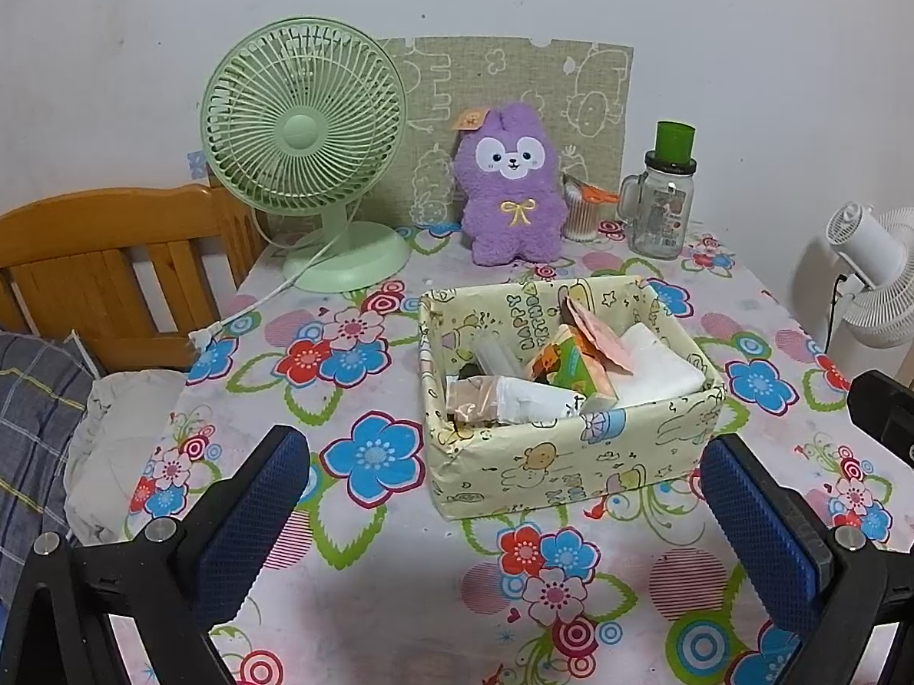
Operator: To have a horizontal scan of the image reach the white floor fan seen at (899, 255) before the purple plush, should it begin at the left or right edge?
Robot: right
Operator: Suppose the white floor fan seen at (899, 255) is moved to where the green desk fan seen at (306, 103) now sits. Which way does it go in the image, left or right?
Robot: left
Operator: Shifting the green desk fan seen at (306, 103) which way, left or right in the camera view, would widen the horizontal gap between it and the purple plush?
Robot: left
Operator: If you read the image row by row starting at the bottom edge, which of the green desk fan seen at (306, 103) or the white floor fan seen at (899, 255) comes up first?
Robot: the white floor fan
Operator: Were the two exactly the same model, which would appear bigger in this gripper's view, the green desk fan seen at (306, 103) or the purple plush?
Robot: the green desk fan
